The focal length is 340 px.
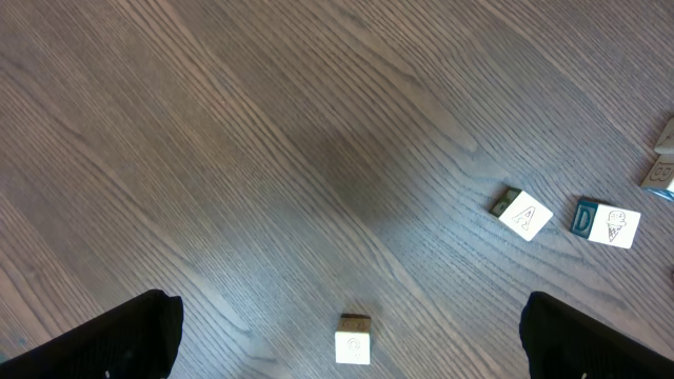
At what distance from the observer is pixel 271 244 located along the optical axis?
33.5cm

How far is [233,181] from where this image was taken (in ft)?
1.098

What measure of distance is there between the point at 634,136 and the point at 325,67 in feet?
0.871

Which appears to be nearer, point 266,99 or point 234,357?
point 266,99

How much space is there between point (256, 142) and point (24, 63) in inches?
10.65

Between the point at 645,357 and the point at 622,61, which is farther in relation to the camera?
the point at 622,61

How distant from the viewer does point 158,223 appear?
35.2 cm

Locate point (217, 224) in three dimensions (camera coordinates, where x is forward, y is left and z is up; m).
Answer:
(0.342, 0.121, -0.035)

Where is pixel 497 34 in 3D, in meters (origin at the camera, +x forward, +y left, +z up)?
(0.287, -0.134, 0.132)

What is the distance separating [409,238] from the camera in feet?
1.029

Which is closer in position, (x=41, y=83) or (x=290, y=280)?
(x=290, y=280)

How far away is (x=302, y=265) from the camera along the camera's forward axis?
0.332m

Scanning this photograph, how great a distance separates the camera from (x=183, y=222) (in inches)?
13.67

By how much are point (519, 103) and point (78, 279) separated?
0.481m

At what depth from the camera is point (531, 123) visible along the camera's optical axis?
289mm

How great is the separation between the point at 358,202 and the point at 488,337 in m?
0.171

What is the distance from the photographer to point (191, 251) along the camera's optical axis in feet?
1.145
